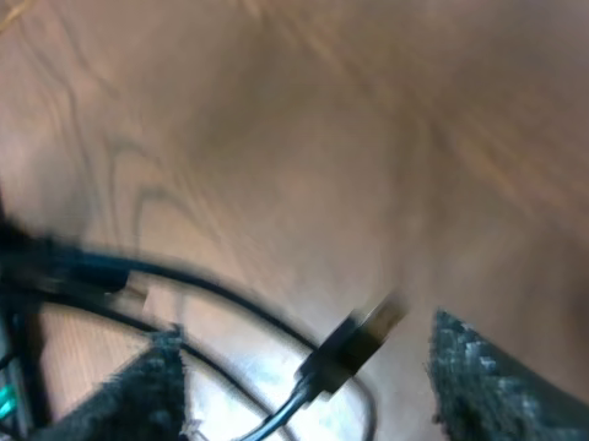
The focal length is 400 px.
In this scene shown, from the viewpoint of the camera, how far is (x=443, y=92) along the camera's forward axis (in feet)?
1.020

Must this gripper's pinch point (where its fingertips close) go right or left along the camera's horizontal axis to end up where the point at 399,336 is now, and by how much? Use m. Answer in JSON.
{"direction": "right", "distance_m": 0.067}

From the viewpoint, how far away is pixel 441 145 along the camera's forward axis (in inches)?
11.58

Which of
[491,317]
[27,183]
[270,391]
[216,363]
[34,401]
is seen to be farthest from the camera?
[27,183]

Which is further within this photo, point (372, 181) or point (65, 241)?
point (65, 241)

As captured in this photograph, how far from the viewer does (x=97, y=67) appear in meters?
0.533

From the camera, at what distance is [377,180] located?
303mm

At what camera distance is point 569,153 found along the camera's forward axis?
0.257 meters

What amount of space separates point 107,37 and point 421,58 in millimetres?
448

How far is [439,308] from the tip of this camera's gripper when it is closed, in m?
0.183

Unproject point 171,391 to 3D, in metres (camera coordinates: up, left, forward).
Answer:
(-0.039, 0.028, 0.090)

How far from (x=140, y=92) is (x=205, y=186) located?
0.613ft

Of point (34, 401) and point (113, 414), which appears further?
point (34, 401)

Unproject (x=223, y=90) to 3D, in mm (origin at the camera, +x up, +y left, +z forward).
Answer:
(136, 73, 414)

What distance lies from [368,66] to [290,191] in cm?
13.3

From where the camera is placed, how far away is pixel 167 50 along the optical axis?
0.483m

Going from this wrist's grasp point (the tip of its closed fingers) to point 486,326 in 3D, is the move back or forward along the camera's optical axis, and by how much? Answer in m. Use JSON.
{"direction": "forward", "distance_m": 0.142}

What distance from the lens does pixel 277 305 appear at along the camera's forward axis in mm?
295

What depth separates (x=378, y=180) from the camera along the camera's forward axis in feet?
0.994

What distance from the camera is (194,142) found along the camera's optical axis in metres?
0.401

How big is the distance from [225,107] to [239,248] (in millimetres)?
158

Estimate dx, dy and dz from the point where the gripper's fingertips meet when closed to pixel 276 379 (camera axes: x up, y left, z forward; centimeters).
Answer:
(-7.5, 1.2, 17.9)

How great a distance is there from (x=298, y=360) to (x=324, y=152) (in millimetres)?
166

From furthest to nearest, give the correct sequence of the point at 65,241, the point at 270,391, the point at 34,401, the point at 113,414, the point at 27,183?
1. the point at 27,183
2. the point at 65,241
3. the point at 34,401
4. the point at 270,391
5. the point at 113,414

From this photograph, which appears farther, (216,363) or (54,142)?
(54,142)

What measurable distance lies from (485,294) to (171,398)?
0.213 m

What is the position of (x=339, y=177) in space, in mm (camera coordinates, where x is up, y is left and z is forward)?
(35, -36, 318)
